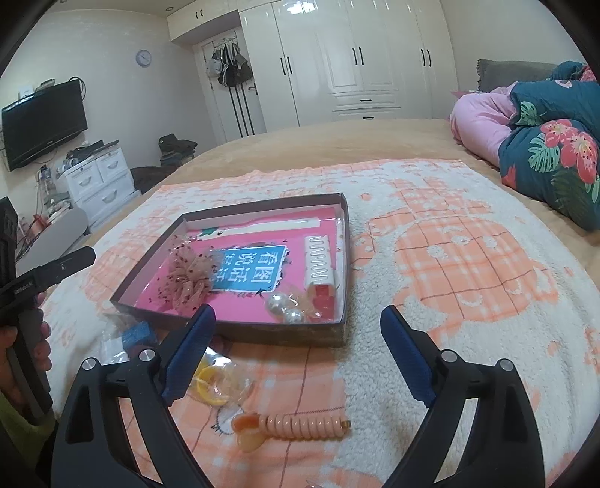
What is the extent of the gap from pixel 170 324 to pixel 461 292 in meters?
0.31

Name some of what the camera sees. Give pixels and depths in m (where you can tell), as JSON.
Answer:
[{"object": "sheer pink flower bow", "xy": [189, 276], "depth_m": 0.251}, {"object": "white comb clip", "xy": [319, 260], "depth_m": 0.223}, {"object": "shallow brown box", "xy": [284, 332], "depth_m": 0.176}, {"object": "peach coil hair tie", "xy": [293, 426]}, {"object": "TV", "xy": [43, 124]}]

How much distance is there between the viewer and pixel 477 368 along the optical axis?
0.179 ft

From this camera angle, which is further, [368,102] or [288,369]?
[368,102]

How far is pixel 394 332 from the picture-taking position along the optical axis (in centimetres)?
9.2

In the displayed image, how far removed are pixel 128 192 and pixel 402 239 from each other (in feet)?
5.92

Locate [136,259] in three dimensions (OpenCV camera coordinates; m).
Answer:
(-0.318, 0.025, 0.371)

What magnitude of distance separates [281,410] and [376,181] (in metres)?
0.43

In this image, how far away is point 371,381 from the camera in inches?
5.79

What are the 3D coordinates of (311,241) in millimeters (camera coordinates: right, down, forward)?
(14, -5, 249)

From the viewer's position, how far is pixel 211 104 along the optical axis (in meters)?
2.79

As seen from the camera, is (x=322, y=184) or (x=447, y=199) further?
(x=322, y=184)

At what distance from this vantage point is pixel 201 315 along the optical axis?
0.312 ft

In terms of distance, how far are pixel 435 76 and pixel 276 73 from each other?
1814 millimetres

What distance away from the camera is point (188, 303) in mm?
225

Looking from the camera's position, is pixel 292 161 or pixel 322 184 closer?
pixel 322 184

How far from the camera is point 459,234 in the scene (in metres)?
0.26

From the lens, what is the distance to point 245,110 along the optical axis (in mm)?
2794
